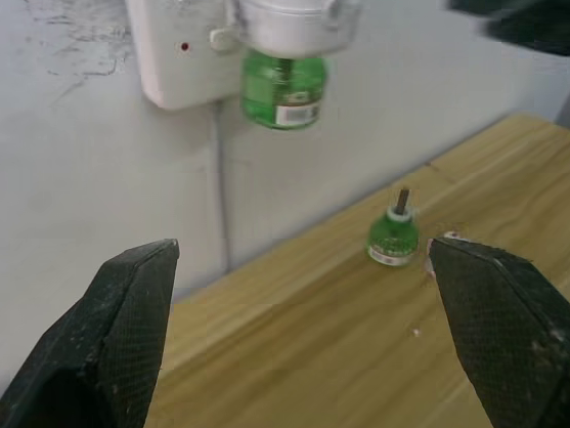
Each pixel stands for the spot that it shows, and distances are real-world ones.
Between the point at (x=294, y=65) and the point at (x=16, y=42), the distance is 12.9 cm.
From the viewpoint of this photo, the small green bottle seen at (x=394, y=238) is 35.7 cm away.
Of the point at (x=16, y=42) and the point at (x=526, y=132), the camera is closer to the point at (x=16, y=42).
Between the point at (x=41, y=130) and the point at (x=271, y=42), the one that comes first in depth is the point at (x=271, y=42).
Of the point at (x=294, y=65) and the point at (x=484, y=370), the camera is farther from the point at (x=294, y=65).
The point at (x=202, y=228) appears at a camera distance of 33.3 cm.
